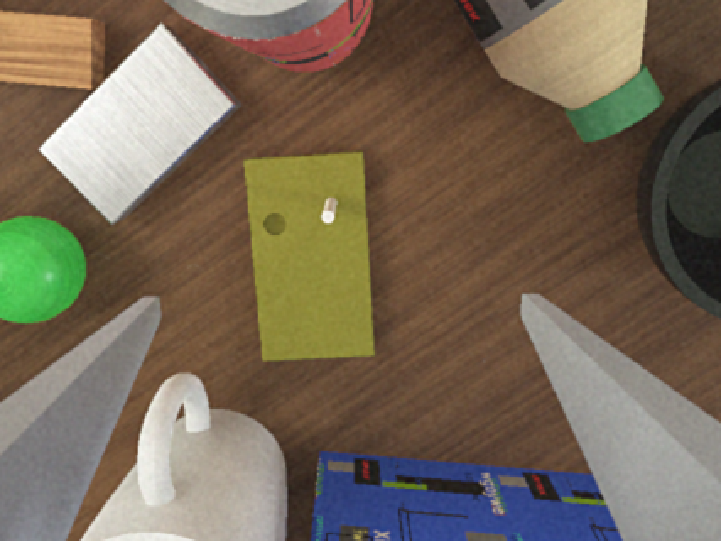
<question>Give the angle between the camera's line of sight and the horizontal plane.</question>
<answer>About 75 deg.</answer>
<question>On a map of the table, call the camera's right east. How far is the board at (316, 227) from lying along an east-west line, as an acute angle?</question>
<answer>About 87 deg.</answer>
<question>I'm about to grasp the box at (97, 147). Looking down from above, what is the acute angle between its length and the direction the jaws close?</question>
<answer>About 42 deg.</answer>
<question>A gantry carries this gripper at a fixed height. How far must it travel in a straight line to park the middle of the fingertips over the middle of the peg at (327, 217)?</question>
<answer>About 1.1cm.</answer>
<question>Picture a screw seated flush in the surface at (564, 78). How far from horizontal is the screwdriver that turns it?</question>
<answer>About 38 deg.</answer>
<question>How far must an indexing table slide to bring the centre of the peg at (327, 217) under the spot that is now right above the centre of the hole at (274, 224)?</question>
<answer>About 2.5cm.</answer>
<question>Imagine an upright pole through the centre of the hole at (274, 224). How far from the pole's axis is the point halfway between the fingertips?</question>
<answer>About 3.0cm.</answer>
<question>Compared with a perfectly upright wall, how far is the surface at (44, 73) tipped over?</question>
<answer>About 90 deg.</answer>
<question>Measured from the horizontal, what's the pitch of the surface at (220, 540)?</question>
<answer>About 90 deg.</answer>
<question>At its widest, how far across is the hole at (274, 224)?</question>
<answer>About 0.9cm.</answer>
